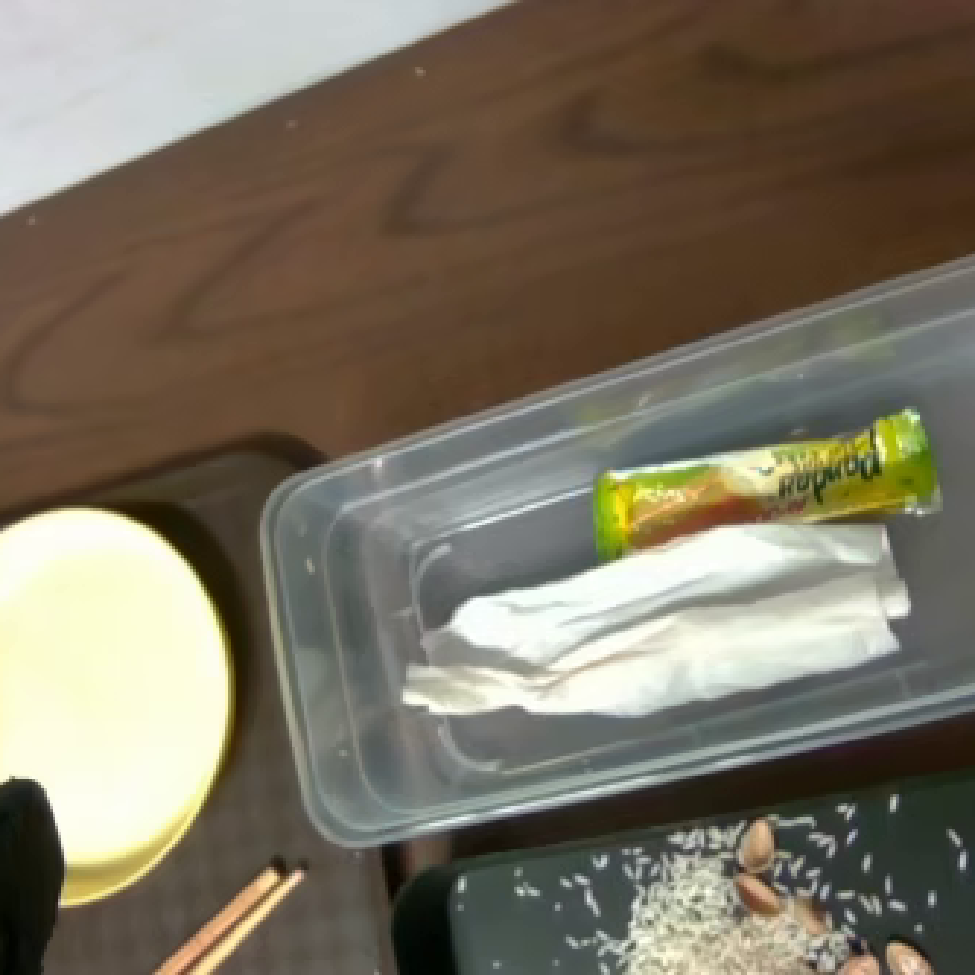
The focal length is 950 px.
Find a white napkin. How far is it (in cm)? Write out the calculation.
Location: (745, 608)
Opposite edges: (407, 686), (896, 571)
Size in pixels = sqrt((896 - 407)**2 + (686 - 571)**2) = 502 px
Real size ~ 19.5 cm
Distance = focal length * real size / size in pixels = 950 * 19.5 / 502 = 36.9 cm
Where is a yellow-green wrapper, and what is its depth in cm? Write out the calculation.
Location: (862, 471)
Opposite edges: (597, 508), (932, 458)
Size in pixels = sqrt((932 - 597)**2 + (508 - 458)**2) = 339 px
Real size ~ 12.9 cm
Distance = focal length * real size / size in pixels = 950 * 12.9 / 339 = 36.2 cm
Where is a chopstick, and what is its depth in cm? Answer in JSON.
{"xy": [240, 909], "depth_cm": 42.6}
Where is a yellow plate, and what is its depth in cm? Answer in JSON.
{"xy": [71, 661], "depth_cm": 47.3}
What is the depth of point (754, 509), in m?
0.368
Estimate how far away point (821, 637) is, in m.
0.351
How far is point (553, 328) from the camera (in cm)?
43.4
